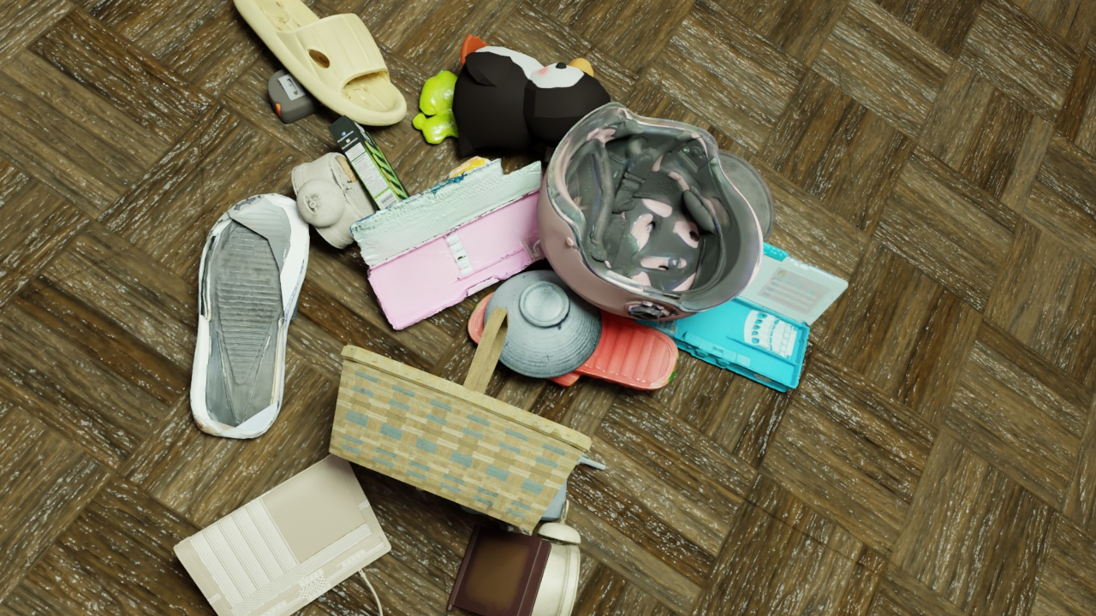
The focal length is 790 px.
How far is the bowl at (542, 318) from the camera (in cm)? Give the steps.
Opposite edges: (482, 321), (601, 321)
Physical span ≈ 13.4 cm
Span in the image = 601 - 482 = 119 px
Depth = focal length × physical span / span in the image = 790 × 13.4 / 119 = 89.0 cm
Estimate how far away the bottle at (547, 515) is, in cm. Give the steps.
Opposite edges: (462, 509), (567, 484)
Physical span ≈ 11.9 cm
Span in the image = √((567 - 462)² + (509 - 484)²) = 108 px
Depth = focal length × physical span / span in the image = 790 × 11.9 / 108 = 87.0 cm
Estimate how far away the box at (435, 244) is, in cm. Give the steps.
Opposite edges: (361, 255), (541, 170)
Physical span ≈ 22.7 cm
Span in the image = √((541 - 361)² + (255 - 170)²) = 199 px
Depth = focal length × physical span / span in the image = 790 × 22.7 / 199 = 90.1 cm
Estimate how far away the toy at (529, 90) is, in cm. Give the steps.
Opposite edges: (453, 97), (610, 97)
Physical span ≈ 18.9 cm
Span in the image = 610 - 453 = 157 px
Depth = focal length × physical span / span in the image = 790 × 18.9 / 157 = 95.1 cm
